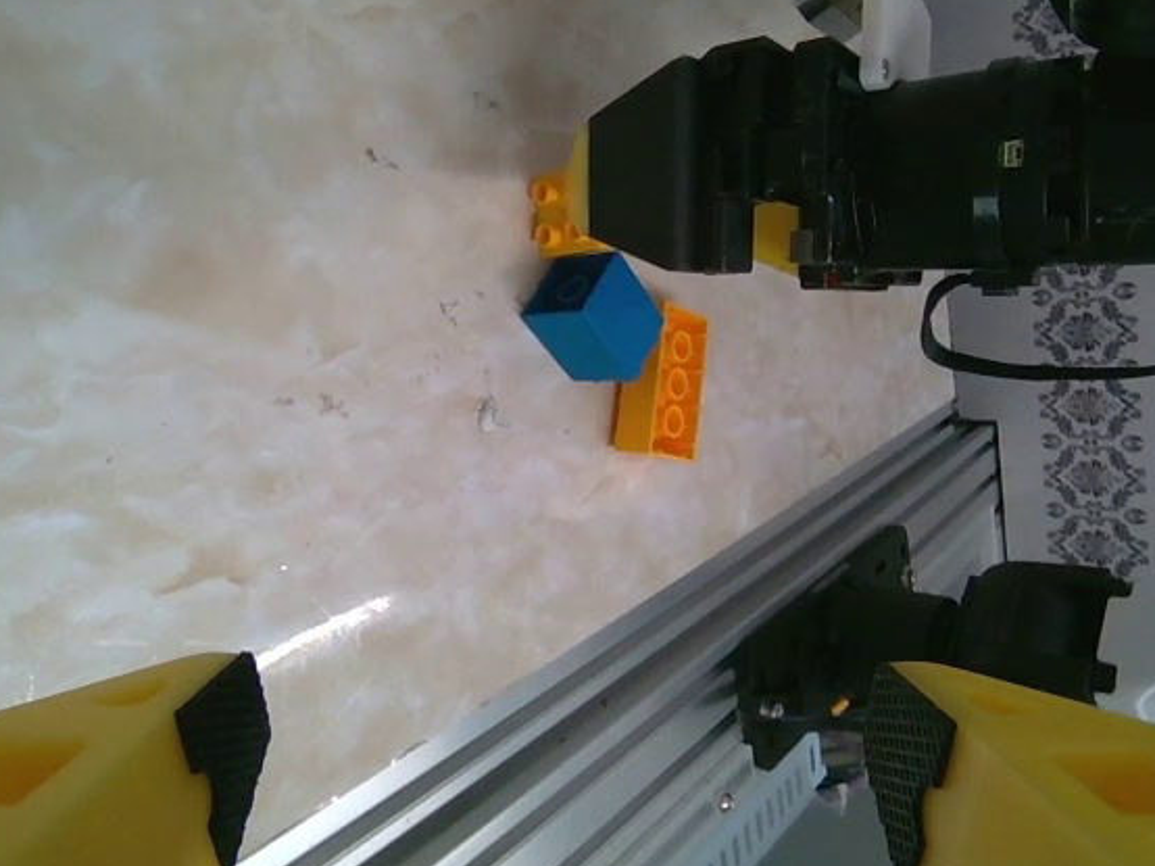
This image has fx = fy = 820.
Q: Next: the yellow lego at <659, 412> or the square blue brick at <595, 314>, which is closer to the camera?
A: the square blue brick
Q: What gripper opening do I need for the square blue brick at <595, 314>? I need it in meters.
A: 0.054 meters
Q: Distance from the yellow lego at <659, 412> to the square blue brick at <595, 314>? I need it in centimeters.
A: 6.4 centimeters
